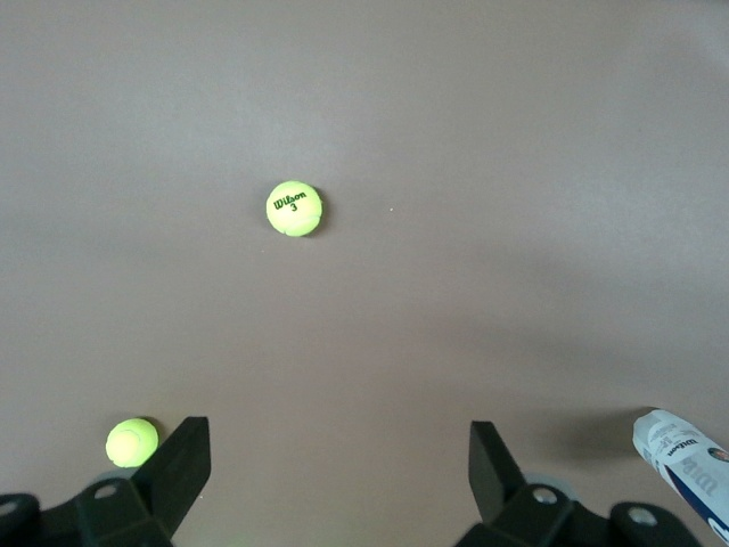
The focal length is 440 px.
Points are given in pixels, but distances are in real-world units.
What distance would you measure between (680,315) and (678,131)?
237 millimetres

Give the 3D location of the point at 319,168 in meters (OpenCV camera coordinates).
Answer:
(-0.064, -0.145, 0.582)

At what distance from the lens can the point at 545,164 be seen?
1.840 feet

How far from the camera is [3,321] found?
655 mm

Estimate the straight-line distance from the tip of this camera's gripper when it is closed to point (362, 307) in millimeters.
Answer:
448

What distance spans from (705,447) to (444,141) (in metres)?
0.478

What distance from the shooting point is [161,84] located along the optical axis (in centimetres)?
57.7

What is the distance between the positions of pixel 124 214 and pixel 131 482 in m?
0.585

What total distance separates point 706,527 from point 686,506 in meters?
0.043

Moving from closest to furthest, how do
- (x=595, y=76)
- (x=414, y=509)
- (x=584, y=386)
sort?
(x=595, y=76), (x=584, y=386), (x=414, y=509)

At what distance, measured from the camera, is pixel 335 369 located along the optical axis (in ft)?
2.070

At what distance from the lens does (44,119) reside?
596mm

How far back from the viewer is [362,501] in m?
0.667

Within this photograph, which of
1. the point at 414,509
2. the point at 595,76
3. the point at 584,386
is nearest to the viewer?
the point at 595,76

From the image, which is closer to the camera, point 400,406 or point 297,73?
point 297,73

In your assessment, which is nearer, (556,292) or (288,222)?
(288,222)

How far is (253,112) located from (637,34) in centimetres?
48.2

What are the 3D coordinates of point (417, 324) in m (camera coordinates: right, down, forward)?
(0.068, 0.063, 0.611)

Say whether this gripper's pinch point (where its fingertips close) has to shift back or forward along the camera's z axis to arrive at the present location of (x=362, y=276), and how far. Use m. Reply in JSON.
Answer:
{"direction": "forward", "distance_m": 0.440}

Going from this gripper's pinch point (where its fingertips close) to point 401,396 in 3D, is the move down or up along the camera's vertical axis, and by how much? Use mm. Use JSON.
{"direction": "down", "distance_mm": 106}

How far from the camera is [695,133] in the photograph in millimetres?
542

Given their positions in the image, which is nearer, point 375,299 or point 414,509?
point 375,299

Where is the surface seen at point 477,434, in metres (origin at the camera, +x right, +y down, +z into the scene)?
(0.039, 0.056, 0.156)

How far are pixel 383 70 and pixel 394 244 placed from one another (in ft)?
0.725

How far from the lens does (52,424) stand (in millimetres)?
682

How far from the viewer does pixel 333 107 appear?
0.567 metres

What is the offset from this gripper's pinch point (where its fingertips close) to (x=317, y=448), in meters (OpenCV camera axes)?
(-0.065, 0.191, 0.491)
